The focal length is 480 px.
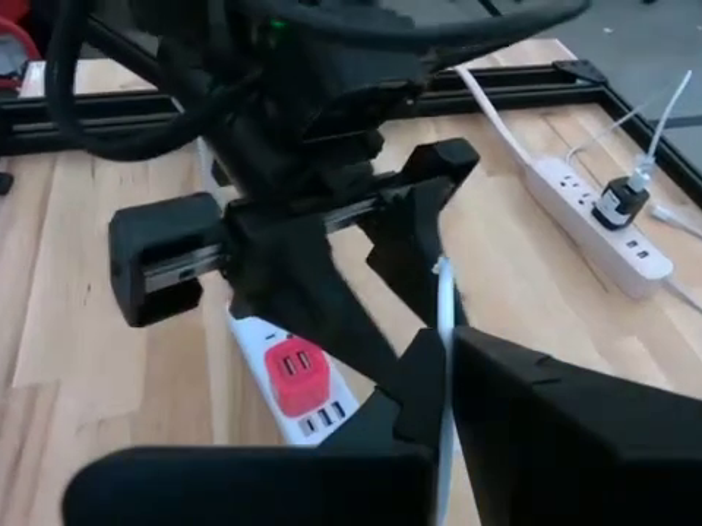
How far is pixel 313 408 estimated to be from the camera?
0.305 metres

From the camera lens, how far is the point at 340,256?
0.447 metres

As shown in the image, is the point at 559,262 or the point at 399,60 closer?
the point at 399,60

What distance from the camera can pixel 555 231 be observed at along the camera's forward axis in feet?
1.552

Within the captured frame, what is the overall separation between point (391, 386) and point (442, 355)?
1.7cm

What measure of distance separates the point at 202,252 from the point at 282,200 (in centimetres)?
3.8

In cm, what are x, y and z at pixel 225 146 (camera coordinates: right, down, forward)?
(-5.2, -4.9, 20.4)

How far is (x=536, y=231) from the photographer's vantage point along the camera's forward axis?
18.60 inches

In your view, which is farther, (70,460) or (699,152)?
(699,152)

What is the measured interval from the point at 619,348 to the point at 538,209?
17.1 centimetres

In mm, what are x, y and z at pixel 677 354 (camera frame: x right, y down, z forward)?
(282, 79, 383)

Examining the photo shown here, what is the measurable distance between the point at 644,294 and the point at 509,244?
130 mm

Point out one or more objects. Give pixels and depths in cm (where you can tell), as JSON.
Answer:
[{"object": "short white power strip", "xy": [256, 348]}, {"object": "thin white USB cable", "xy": [445, 298]}, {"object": "red charger", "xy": [296, 376], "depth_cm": 28.8}]

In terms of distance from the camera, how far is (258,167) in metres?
0.201

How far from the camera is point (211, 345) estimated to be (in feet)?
1.243

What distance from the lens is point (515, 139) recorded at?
21.06 inches

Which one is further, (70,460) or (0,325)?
(0,325)

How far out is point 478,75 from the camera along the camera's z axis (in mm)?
626
